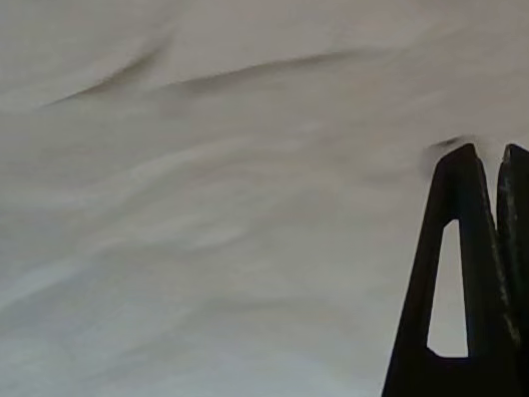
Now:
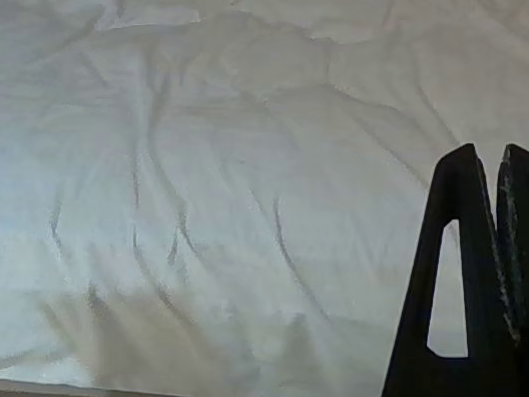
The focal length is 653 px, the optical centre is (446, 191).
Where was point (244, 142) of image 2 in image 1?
[170, 390]
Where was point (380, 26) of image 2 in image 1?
[245, 216]
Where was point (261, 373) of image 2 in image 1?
out of view
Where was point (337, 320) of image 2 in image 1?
out of view
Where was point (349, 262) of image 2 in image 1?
out of view
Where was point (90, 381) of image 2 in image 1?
out of view
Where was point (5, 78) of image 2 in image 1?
out of view
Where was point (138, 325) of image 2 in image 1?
out of view
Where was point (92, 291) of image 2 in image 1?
out of view
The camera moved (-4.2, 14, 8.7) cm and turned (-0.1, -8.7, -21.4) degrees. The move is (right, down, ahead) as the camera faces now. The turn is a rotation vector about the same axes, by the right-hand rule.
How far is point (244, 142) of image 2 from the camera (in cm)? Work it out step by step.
Same point in image 1: (170, 390)
Lens distortion: small
Corrected for the turn = (170, 390) rotated by (0.1, 8.7, 21.4) degrees = (230, 287)
Parallax in y = 287 - 142 = 145 px
Pixels from centre = 287 - 191 = 96 px
Depth = (focal length * move down - pixels from centre * move ahead) / parallax = (653 * 14 - 96 * 8.7) / 145 = (9142 - 835.2) / 145 = 8306.8 / 145 = 57.3 cm
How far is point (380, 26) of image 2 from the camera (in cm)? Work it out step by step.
Same point in image 1: (245, 216)
Lens distortion: small
Corrected for the turn = (245, 216) rotated by (0.1, 8.7, 21.4) degrees = (352, 159)
Parallax in y = 159 - 26 = 133 px
Pixels from centre = 159 - 191 = -32 px
Depth = (focal length * move down - pixels from centre * move ahead) / parallax = (653 * 14 - (-32) * 8.7) / 133 = (9142 - (-278.4)) / 133 = 9420.4 / 133 = 70.8 cm
